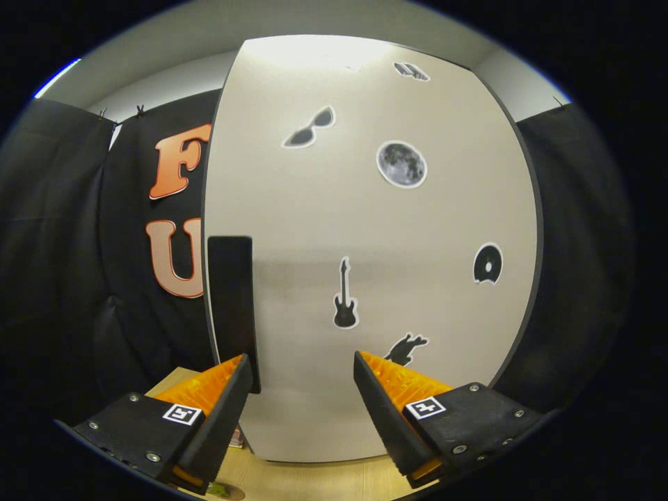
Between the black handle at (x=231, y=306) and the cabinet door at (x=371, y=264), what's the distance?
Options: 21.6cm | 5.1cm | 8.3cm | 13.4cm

13.4cm

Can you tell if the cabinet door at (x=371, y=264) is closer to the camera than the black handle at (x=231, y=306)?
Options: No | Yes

No

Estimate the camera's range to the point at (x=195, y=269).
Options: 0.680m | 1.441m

0.680m

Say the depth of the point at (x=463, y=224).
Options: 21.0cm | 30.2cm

21.0cm

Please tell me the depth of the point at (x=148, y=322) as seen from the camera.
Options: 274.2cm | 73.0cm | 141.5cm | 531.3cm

73.0cm

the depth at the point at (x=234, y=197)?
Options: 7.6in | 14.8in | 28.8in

7.6in

